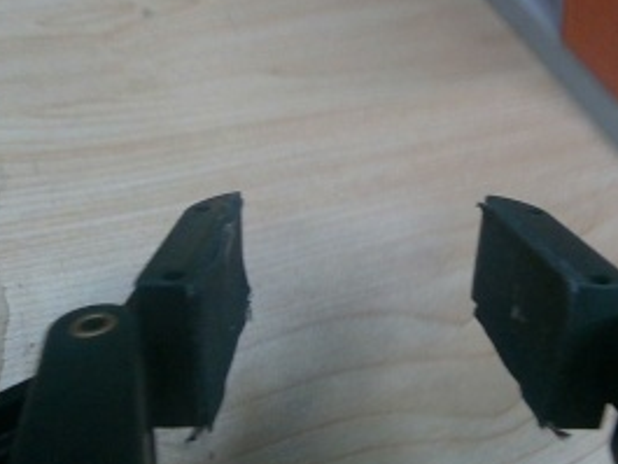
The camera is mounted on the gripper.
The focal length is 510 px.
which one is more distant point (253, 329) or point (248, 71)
Point (248, 71).
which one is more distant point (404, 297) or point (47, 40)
Point (47, 40).
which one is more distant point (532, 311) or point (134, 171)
Point (134, 171).
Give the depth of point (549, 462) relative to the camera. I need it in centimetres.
Roughly 12.6 centimeters.
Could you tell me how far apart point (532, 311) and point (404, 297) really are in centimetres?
Roughly 6.6 centimeters.
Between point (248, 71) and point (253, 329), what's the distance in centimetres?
Roughly 10.3 centimeters.
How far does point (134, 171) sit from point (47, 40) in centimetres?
Roughly 7.3 centimeters.
